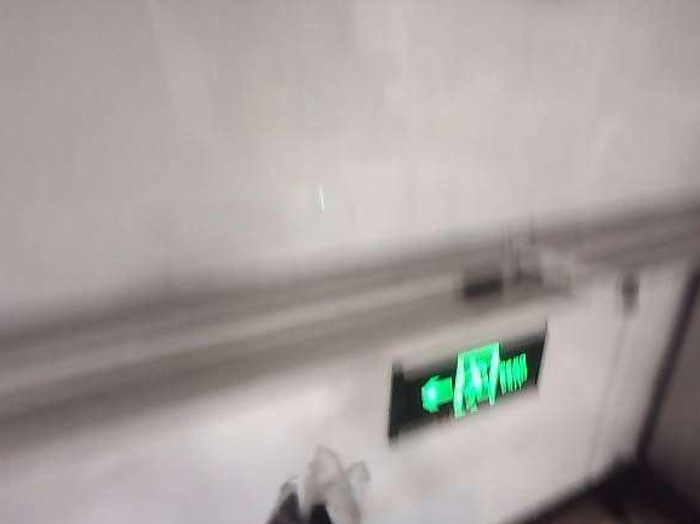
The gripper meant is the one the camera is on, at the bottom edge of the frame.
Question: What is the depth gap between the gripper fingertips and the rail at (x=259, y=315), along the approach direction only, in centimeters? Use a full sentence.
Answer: The forward offset of the rail at (x=259, y=315) from the gripper's fingertips along the approach axis is 26.7 cm.

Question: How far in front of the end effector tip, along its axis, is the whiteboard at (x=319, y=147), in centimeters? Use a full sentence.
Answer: The approach-axis offset between the TCP and the whiteboard at (x=319, y=147) is 29.2 cm.

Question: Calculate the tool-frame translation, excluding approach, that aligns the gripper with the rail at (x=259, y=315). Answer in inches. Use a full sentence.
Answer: To center the rail at (x=259, y=315) on the tool axis, the gripper moves 2.4 in to the left and 4.9 in down.

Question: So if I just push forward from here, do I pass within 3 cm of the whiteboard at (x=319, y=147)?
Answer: yes

